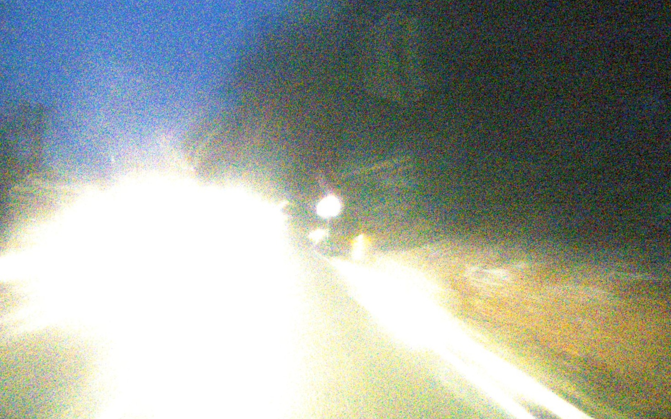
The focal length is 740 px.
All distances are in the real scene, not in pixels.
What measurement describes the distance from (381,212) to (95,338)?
4397 centimetres

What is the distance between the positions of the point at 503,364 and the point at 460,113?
17505 millimetres

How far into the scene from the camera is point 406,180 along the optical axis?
52.3 m

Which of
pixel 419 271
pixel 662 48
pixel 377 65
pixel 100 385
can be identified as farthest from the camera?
pixel 377 65

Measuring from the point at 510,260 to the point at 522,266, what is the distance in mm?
1162

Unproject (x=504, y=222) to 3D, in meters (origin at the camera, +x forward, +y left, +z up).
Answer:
(22.72, -5.11, -0.37)

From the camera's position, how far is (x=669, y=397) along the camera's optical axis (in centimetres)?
629

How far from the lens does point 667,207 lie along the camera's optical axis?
38.1 feet

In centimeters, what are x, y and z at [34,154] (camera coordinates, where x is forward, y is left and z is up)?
(2854, 1169, 203)

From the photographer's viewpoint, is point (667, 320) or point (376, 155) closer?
point (667, 320)

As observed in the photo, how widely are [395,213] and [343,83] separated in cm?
1805

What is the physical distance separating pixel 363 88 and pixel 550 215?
19.8 meters

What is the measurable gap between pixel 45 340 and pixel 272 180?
143 ft

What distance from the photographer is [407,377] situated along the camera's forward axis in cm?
768

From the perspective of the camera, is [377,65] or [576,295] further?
[377,65]

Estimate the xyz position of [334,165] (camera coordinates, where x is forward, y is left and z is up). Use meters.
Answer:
(53.27, 0.09, 2.98)

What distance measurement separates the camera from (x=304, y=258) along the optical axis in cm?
5320

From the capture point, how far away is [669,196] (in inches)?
474

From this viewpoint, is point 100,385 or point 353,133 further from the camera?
point 353,133

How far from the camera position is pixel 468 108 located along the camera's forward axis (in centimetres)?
2694

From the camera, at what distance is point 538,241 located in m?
15.7

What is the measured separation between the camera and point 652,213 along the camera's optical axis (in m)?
11.8

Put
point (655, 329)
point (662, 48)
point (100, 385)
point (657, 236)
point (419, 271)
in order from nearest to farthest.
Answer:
point (100, 385) → point (655, 329) → point (657, 236) → point (662, 48) → point (419, 271)
